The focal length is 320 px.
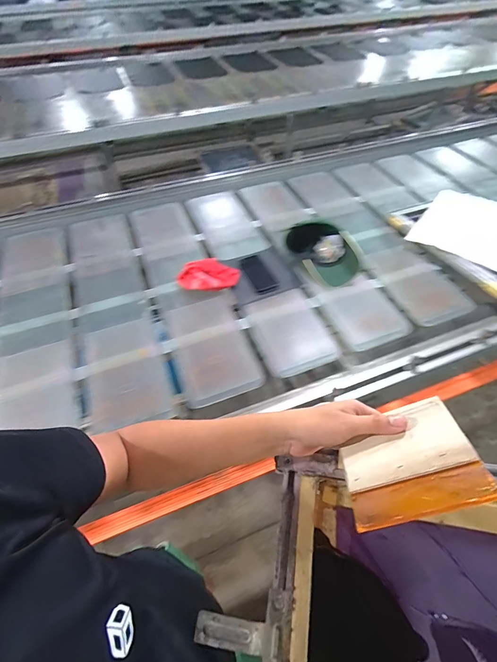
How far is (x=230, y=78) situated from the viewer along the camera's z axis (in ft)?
7.397

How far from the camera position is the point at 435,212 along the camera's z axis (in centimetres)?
119.6

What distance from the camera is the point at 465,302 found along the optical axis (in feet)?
3.169

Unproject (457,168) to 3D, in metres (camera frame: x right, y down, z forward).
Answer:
(0.979, -0.762, 1.511)

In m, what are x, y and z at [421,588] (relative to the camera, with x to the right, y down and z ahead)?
(0.183, 0.273, 0.341)

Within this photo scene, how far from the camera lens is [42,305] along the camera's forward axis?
0.985 m

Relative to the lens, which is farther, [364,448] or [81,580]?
[364,448]

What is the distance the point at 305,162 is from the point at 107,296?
106.3 centimetres

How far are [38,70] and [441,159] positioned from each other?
2399 millimetres

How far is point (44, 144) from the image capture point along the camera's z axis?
1654 mm

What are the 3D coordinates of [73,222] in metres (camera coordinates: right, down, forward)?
(-0.663, -0.411, 1.220)

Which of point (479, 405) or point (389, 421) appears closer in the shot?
point (389, 421)

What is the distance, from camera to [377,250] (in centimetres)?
110.2

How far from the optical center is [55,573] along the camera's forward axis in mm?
207

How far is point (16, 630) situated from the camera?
6.72 inches

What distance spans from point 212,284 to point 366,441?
2.344ft

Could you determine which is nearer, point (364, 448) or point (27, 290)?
point (364, 448)

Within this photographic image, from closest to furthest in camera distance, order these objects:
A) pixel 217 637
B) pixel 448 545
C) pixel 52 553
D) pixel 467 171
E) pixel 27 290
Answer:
pixel 52 553
pixel 217 637
pixel 448 545
pixel 27 290
pixel 467 171

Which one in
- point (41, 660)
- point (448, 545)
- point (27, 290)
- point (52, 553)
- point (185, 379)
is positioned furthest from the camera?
point (27, 290)

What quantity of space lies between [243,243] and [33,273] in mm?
702

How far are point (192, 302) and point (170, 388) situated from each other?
278mm

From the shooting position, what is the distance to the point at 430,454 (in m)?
0.301

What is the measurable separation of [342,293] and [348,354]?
0.202 metres
